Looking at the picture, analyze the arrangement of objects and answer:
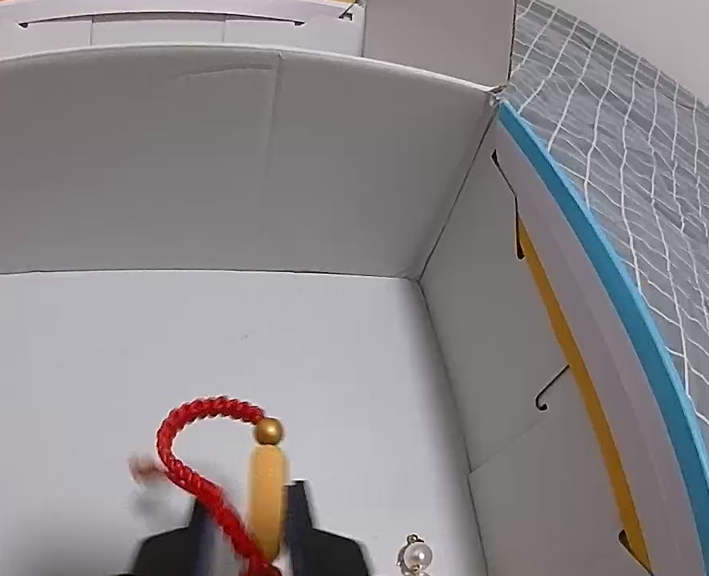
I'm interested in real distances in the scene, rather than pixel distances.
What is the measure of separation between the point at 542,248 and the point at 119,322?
184mm

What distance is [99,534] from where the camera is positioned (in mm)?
145

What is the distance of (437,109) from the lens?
7.71 inches

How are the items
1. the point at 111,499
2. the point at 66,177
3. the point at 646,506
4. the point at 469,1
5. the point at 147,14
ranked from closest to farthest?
the point at 646,506 < the point at 111,499 < the point at 66,177 < the point at 469,1 < the point at 147,14

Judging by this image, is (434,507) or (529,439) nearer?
(529,439)

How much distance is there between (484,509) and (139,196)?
201 millimetres

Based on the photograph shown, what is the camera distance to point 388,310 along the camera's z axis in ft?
0.831

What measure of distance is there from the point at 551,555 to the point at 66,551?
177mm

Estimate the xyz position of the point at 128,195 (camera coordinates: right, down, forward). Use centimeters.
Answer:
(-9.7, -4.4, 19.7)

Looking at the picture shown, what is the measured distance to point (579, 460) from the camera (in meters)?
0.139

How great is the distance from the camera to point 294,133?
195 mm

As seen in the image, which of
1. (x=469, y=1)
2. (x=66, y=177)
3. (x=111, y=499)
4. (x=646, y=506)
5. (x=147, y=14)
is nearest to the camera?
(x=646, y=506)

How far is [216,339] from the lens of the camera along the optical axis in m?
0.216

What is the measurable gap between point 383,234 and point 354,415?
0.299ft

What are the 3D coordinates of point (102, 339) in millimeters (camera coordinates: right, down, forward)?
(-114, 21, 201)

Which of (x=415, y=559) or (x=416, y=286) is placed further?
(x=416, y=286)

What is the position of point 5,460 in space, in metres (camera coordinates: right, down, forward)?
(-0.140, 0.066, 0.151)

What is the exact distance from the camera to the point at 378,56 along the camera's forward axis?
0.355 meters

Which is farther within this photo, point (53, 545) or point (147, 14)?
point (147, 14)

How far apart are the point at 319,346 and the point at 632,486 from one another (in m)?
0.152

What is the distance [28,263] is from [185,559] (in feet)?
0.658

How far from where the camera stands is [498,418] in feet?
0.616

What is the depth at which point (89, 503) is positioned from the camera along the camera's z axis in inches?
5.97
